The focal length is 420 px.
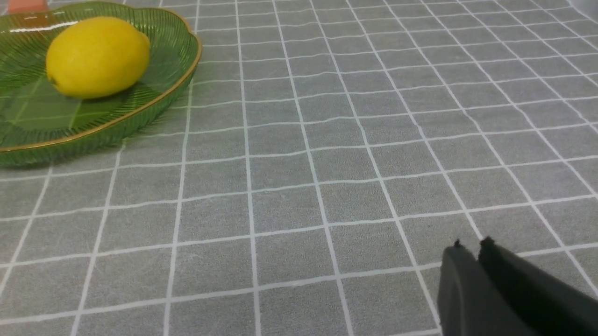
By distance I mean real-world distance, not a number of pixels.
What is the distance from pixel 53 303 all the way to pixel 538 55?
0.479m

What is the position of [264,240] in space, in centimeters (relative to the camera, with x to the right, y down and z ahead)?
(-2.8, 4.1, 27.0)

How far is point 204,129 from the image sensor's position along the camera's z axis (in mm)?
359

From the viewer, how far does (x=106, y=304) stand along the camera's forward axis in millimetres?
238

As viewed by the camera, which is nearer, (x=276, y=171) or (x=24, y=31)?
(x=276, y=171)

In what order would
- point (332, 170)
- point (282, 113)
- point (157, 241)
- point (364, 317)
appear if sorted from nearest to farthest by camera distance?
point (364, 317) < point (157, 241) < point (332, 170) < point (282, 113)

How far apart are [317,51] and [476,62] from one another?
16.5cm

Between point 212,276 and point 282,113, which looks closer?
point 212,276

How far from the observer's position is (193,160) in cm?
33.0

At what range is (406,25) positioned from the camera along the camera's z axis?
1.672 ft

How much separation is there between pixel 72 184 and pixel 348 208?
0.660 feet

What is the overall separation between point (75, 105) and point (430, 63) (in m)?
0.346

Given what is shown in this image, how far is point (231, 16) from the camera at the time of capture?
1.768 feet

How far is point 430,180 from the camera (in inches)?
12.08

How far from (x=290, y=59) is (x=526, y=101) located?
9.17 inches

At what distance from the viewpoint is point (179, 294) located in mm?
241

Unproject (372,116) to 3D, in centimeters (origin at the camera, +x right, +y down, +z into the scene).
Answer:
(5.6, -5.2, 37.0)

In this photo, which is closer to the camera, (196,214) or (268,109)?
(196,214)

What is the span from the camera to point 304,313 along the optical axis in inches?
9.11

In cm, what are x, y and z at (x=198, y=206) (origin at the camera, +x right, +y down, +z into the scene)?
(-7.5, 2.1, 29.2)

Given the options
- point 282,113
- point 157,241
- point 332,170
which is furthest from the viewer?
point 282,113

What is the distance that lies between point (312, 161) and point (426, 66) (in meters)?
0.189

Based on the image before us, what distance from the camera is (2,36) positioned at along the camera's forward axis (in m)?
0.420
